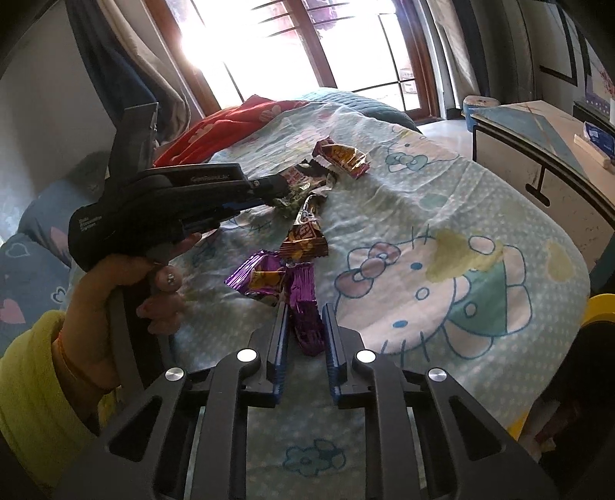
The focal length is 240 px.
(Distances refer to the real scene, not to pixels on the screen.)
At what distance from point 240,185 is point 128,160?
0.08 m

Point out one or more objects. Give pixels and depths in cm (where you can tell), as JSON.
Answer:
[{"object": "purple wrapper", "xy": [306, 327], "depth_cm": 10.8}, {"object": "low table", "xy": [538, 127]}, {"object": "red blanket", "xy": [231, 127], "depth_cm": 43.7}, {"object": "pale green cartoon-print bedsheet", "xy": [423, 200], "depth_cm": 15.9}, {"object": "blue bin", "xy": [481, 106]}, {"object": "green wrapper", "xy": [296, 200], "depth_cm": 20.0}]

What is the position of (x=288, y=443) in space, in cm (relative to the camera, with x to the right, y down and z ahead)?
(-0.8, 8.9, 8.4)

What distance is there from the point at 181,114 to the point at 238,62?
0.58 m

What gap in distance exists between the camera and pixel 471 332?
8.9cm

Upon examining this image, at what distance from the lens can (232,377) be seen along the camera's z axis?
0.07 metres

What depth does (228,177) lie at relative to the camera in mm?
139

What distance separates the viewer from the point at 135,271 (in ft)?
0.38

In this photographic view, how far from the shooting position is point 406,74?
1325 millimetres

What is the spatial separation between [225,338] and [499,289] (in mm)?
167

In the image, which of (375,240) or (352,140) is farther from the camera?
(352,140)

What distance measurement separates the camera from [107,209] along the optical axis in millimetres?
93

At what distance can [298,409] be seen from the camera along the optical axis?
0.09 m

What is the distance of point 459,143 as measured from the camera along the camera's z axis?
3.957ft

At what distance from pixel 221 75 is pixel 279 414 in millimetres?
1730

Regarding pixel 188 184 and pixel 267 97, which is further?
pixel 267 97

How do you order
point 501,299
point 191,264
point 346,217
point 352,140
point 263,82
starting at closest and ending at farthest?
point 501,299
point 346,217
point 191,264
point 352,140
point 263,82

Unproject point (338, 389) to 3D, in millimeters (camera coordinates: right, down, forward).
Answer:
(10, 43, 65)
